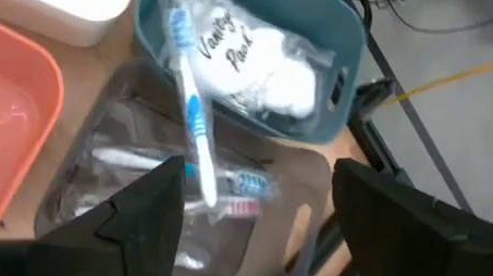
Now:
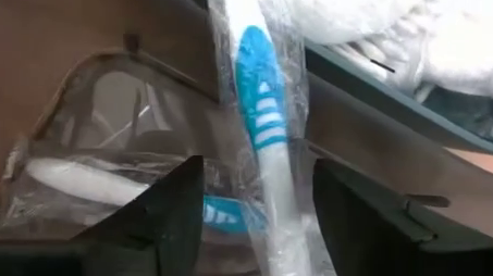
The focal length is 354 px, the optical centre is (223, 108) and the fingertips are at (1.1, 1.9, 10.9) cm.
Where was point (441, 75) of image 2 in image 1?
[271, 106]
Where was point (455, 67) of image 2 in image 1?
[274, 103]
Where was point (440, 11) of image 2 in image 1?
[264, 83]
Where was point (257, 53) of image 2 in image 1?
[195, 104]
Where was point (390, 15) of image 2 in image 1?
[244, 86]
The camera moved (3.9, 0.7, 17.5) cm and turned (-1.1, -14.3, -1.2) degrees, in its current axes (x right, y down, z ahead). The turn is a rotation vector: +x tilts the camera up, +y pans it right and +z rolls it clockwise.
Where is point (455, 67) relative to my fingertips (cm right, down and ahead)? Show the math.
Match in image 1: (274, 103)
Lens distortion: small
Without the rotation = (274, 103) rotated by (1.1, 14.3, 1.2) degrees = (370, 98)
Parallax in x = 370 - 455 = -85 px
Pixels from centre = 370 - 223 = 147 px
Depth = (focal length · move right - pixels from centre · move ahead) / parallax = (354 · 3.9 - 147 · 17.5) / (-85) = (1380.6 - 2572.5) / (-85) = -1191.9 / (-85) = 14.0 cm
Right of the camera = (x - centre x) · depth / focal length = (455 - 223) · 14.0 / 354 = 9.2 cm
Down from the camera = (y - centre y) · depth / focal length = (67 - 108) · 14.0 / 354 = -1.6 cm
Offset = (right, down, depth) - fingertips = (9.2, -1.6, 14.0) - (1.1, 1.9, 10.9) = (8.1, -3.5, 3.1) cm
Between the fingers? no
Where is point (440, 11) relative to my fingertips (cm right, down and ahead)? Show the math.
Match in image 1: (264, 83)
Lens distortion: small
Without the rotation = (264, 83) rotated by (1.1, 14.3, 1.2) degrees = (359, 76)
Parallax in x = 359 - 440 = -81 px
Pixels from centre = 359 - 223 = 136 px
Depth = (focal length · move right - pixels from centre · move ahead) / parallax = (354 · 3.9 - 136 · 17.5) / (-81) = (1380.6 - 2380) / (-81) = -999.4 / (-81) = 12.3 cm
Right of the camera = (x - centre x) · depth / focal length = (440 - 223) · 12.3 / 354 = 7.5 cm
Down from the camera = (y - centre y) · depth / focal length = (11 - 108) · 12.3 / 354 = -3.4 cm
Offset = (right, down, depth) - fingertips = (7.5, -3.4, 12.3) - (1.1, 1.9, 10.9) = (6.4, -5.3, 1.4) cm
Between the fingers? no
